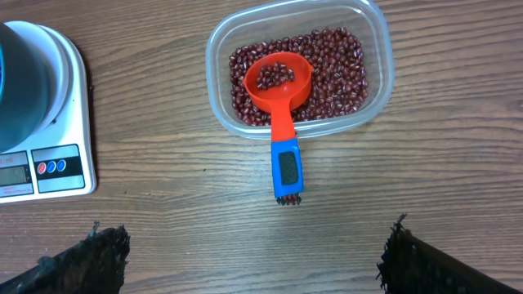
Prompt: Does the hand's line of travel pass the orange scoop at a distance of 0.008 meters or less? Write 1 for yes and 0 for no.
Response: 0

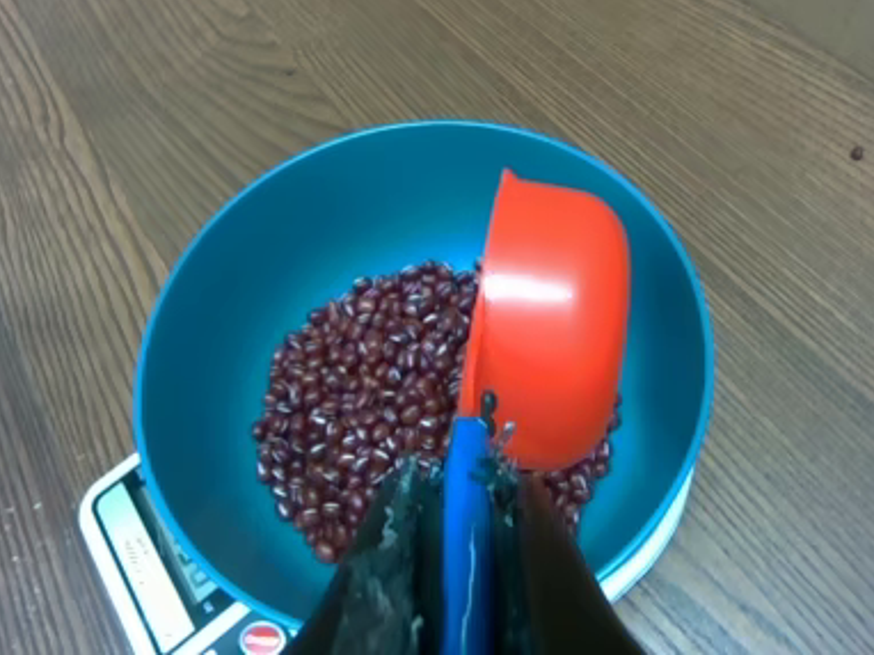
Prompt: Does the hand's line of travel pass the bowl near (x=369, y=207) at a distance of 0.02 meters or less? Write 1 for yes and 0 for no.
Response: 0

